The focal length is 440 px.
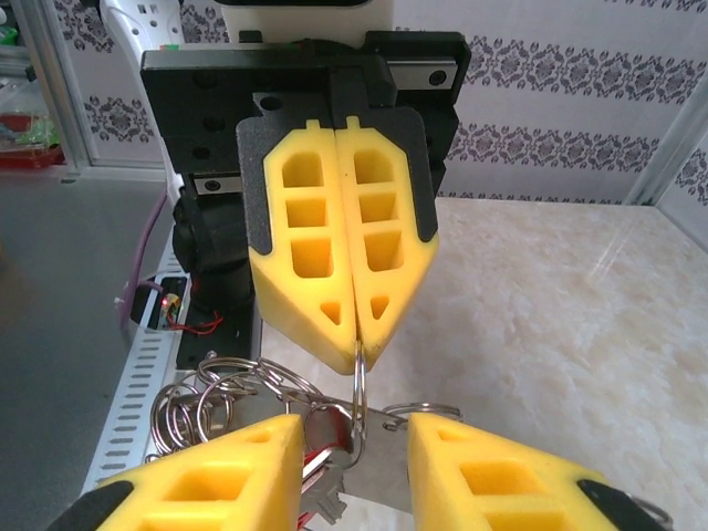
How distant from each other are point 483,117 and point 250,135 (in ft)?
2.270

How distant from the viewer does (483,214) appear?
2.340 feet

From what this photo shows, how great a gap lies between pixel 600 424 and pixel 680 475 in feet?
0.246

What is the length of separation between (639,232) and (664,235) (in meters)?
0.044

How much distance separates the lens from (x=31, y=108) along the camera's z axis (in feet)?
2.454

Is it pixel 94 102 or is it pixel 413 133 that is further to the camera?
pixel 94 102

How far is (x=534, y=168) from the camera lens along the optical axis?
0.802 meters

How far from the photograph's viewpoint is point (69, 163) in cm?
66.2

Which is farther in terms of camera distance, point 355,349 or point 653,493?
point 653,493

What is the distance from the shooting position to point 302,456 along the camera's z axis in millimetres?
92

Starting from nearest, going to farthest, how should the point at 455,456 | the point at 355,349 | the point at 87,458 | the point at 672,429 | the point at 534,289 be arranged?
the point at 455,456 → the point at 355,349 → the point at 87,458 → the point at 672,429 → the point at 534,289

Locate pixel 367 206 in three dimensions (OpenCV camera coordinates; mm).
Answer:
(4, -17, 118)

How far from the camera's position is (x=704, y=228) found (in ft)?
2.438

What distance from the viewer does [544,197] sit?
2.774 ft

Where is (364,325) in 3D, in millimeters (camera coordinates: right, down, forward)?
(3, 14, 109)

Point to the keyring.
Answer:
(357, 393)

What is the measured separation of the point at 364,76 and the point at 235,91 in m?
0.039

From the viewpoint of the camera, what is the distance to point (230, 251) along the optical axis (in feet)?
1.308
